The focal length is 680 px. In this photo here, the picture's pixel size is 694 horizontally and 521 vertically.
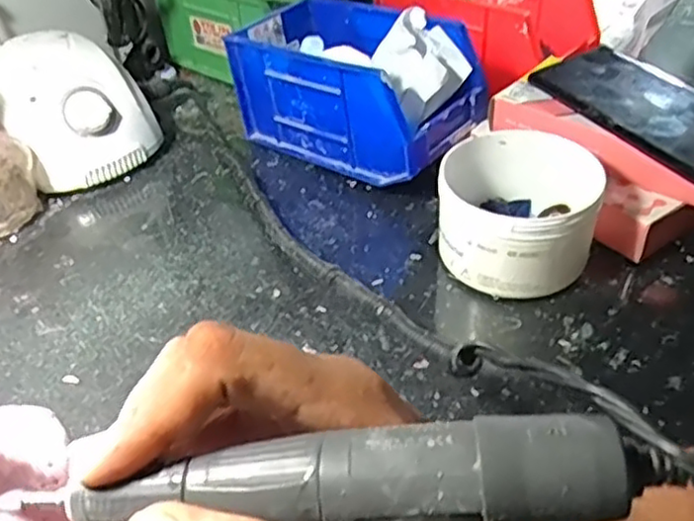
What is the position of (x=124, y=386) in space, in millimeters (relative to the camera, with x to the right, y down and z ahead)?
(-120, 68, 369)

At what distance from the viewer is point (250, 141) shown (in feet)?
1.799

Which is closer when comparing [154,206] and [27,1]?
[154,206]

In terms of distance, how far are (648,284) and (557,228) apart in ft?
0.274

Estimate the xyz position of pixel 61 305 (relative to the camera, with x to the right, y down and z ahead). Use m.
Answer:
(-0.175, 0.028, 0.420)

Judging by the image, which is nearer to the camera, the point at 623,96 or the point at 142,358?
the point at 142,358

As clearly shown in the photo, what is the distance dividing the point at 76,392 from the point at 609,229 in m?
0.323

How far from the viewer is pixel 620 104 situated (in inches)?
16.63

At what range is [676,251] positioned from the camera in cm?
41.6

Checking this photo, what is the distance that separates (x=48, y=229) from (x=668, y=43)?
58.5 cm

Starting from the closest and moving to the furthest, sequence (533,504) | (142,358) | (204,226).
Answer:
(533,504) < (142,358) < (204,226)

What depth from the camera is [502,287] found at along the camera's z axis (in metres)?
0.391

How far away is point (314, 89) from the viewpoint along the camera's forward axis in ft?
1.545

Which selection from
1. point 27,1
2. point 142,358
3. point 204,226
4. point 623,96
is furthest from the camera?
point 27,1

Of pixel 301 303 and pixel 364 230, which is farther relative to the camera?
pixel 364 230

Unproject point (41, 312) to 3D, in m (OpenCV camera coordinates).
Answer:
(-0.186, 0.032, 0.415)

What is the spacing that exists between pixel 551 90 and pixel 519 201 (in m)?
0.078

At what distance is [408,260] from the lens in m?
0.430

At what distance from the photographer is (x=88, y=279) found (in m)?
0.438

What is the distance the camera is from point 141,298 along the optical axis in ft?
1.384

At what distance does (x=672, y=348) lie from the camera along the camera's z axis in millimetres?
362

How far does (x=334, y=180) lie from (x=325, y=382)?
0.329 metres

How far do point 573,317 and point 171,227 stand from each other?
27.1 centimetres
